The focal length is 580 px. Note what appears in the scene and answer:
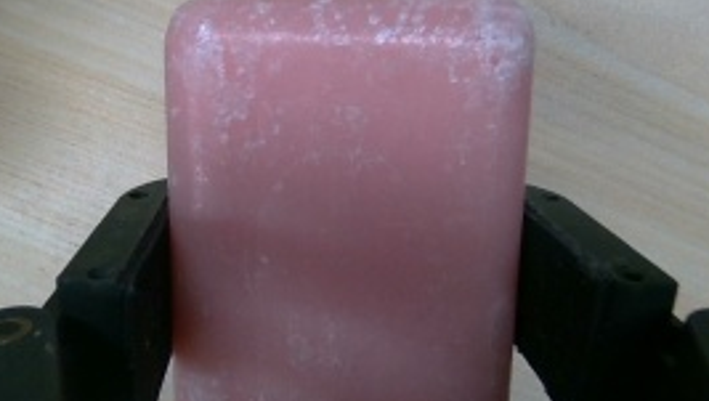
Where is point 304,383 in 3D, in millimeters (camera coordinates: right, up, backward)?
(-8, -27, -84)

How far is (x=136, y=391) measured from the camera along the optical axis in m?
0.071

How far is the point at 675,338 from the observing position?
7.4 cm

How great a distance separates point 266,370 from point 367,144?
3.6 centimetres

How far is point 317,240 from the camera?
80mm

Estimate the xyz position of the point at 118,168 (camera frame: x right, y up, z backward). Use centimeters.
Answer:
(-6.4, 0.9, -15.0)

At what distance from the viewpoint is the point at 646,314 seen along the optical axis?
0.074m

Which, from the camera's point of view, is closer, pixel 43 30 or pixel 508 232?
pixel 508 232

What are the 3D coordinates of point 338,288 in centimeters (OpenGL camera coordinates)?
(-0.3, -1.2, -8.2)

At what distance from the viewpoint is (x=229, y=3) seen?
0.075 metres

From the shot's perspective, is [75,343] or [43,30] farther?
[43,30]

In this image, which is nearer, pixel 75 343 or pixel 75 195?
pixel 75 343

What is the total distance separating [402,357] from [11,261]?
126 millimetres

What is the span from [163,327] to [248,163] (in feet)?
0.089

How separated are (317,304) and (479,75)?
1.49 inches

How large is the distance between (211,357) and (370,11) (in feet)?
0.176

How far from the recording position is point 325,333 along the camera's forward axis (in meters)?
0.083

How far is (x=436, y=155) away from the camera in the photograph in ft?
0.257

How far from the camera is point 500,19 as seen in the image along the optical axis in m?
0.076

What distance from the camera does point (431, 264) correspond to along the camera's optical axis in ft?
0.268
